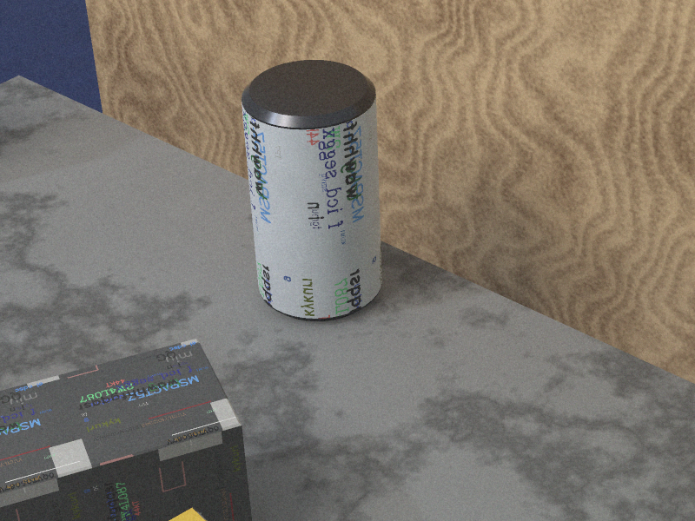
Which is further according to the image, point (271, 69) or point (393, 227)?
point (393, 227)

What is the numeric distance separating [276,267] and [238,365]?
5.4cm

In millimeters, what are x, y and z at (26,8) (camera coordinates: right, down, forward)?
(-686, -539, 3138)

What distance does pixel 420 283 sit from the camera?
2.586ft

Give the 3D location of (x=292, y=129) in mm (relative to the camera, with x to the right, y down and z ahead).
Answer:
(-26, -62, 695)

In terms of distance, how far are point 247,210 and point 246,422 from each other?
7.35 inches

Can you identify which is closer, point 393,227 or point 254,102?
point 254,102

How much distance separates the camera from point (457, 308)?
76.9cm

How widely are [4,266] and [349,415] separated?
0.770ft

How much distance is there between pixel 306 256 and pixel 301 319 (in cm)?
4.1

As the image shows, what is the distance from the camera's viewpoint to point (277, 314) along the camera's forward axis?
0.770 metres

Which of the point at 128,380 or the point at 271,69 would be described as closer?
the point at 128,380

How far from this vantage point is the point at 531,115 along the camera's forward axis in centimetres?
80.5

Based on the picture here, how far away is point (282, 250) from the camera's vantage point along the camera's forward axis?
0.739m

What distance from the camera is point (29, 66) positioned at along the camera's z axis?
114.72 inches

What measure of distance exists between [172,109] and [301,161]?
0.348 m

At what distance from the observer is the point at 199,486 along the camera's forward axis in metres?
0.599

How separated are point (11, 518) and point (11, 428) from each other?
0.129 ft

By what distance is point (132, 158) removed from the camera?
90.8 cm

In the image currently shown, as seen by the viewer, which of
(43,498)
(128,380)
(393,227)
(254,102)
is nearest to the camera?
(43,498)

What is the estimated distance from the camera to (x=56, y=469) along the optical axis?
0.572m

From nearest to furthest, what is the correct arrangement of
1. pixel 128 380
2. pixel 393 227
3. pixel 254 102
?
pixel 128 380
pixel 254 102
pixel 393 227

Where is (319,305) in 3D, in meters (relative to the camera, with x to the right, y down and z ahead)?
(-0.014, 0.023, 0.753)
